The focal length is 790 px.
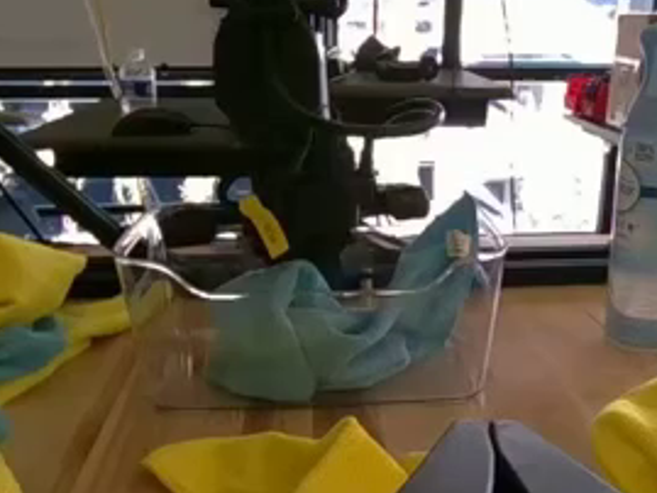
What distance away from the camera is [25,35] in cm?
348.6

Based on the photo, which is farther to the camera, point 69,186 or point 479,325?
point 69,186

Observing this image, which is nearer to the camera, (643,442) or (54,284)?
(643,442)

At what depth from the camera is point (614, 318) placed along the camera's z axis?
611mm

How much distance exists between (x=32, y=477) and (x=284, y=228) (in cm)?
20.9

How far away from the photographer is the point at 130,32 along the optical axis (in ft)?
10.815

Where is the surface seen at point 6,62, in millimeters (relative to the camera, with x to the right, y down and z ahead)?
(-1317, -753, 3526)

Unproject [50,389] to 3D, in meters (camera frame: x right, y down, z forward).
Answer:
(-0.192, 0.101, 0.572)

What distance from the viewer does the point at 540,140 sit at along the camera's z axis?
10.320 ft

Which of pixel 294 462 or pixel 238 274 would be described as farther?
pixel 238 274

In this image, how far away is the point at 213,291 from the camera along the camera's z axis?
1.681 ft

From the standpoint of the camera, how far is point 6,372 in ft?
1.791

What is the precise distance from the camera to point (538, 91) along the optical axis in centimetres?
331.8

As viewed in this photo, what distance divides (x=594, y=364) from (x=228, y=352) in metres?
0.274

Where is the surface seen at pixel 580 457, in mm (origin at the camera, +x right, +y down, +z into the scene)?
(152, 127, 455)

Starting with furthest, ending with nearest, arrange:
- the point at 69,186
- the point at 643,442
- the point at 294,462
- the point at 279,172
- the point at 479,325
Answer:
the point at 69,186
the point at 479,325
the point at 279,172
the point at 294,462
the point at 643,442

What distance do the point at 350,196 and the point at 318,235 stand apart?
0.036m

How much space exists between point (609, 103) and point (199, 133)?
6.365ft

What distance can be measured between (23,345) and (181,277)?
119 mm

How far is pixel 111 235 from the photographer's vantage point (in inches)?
29.07

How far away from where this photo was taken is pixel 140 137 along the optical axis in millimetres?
1265

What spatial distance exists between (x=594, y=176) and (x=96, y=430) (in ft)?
9.419

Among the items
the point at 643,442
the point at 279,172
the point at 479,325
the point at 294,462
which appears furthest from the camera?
the point at 479,325
